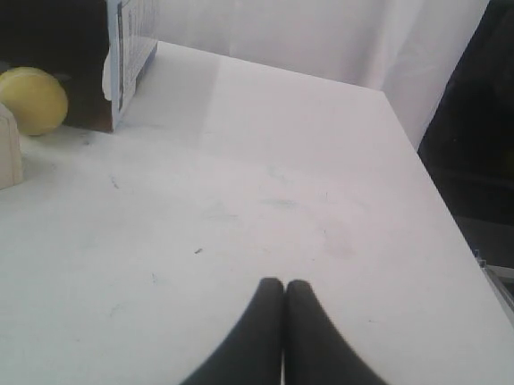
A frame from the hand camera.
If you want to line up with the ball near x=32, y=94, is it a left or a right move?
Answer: left
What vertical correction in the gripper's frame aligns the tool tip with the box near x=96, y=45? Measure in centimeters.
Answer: 5.9 up
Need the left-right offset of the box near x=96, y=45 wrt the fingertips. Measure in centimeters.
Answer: 16.2 to the left
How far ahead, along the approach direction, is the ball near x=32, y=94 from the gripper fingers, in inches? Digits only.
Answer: 11.3
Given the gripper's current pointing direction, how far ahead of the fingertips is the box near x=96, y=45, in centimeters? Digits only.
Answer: 31.4
